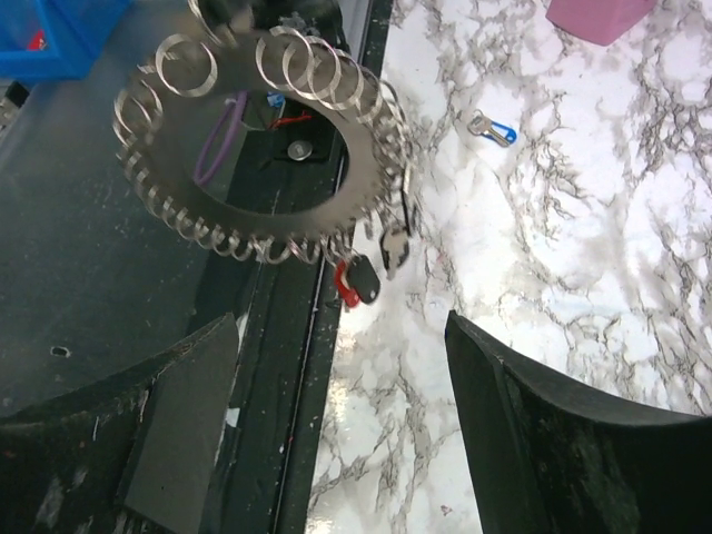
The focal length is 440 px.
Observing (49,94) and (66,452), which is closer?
(66,452)

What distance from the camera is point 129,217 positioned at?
0.516 m

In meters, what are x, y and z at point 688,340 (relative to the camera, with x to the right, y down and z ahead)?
(0.274, 0.060, 0.359)

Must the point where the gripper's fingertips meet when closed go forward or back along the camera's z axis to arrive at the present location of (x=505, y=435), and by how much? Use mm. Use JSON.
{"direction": "back", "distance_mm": 57}

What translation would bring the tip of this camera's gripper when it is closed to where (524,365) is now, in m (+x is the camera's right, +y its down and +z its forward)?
(0.044, 0.002, -0.050)

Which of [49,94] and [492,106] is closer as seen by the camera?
[492,106]

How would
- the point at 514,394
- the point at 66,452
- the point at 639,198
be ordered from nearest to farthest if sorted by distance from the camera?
the point at 66,452 → the point at 514,394 → the point at 639,198

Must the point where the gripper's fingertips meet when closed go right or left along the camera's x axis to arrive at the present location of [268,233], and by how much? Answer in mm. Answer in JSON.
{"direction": "left", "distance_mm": 35}

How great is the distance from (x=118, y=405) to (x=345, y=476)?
31.5 centimetres

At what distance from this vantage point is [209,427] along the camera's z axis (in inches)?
4.76

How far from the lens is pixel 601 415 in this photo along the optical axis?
0.220ft

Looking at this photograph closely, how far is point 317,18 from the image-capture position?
0.429 metres

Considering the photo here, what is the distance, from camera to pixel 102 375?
16.86 inches

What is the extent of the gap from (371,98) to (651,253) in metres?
0.346

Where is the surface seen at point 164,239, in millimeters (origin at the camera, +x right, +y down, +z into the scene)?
(-220, -34, 492)

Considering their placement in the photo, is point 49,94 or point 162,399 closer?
point 162,399

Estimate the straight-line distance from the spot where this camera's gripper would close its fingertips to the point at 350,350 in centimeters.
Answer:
25.8

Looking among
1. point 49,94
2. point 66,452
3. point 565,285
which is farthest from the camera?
point 49,94

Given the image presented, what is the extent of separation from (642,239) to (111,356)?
0.528 m

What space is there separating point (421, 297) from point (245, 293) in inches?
6.96

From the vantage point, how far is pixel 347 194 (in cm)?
19.9

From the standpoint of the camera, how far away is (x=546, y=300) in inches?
15.48

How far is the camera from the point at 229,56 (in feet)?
0.564

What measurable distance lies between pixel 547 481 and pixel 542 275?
36.2 cm

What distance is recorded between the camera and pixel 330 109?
184 millimetres

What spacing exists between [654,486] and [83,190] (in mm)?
641

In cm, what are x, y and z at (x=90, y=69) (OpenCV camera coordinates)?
(-40.9, -30.5, 65.8)
